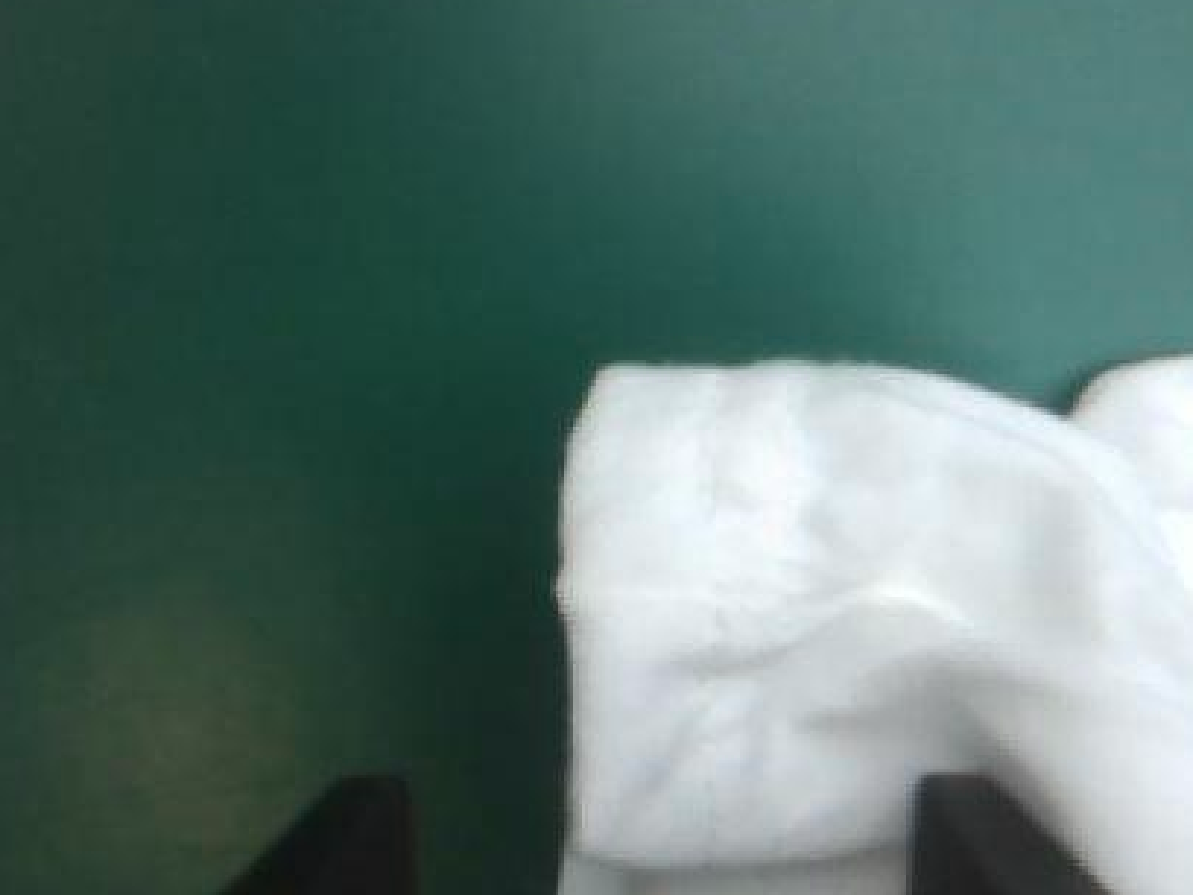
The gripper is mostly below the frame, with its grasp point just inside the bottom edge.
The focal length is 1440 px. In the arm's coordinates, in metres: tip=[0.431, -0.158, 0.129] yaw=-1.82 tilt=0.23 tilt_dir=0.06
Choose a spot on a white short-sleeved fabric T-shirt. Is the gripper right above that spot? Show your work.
White short-sleeved fabric T-shirt: at (846, 718)
Going straight down, the gripper lands at: (680, 851)
Error right in the image ≈ 0.015 m
Error up in the image ≈ 0.011 m
Image right, in the arm's axes = (cos(yaw), sin(yaw)) = (cos(-1.82), sin(-1.82)) = (-0.247, -0.969)
Image up, in the arm's axes = (-sin(yaw), cos(yaw)) = (0.969, -0.247)
Move = error right * image right + error up * image up = 0.015 * (-0.247, -0.969) + 0.011 * (0.969, -0.247) = (0.007, -0.017) m
New position = tip + move = (0.431, -0.158) + (0.007, -0.017) = (0.438, -0.175) m
Length of the move = sqrt(0.007^2 + (-0.017)^2) = 0.018 m
Lined up (within 0.02 m)? 0.018 < 0.02, so yes
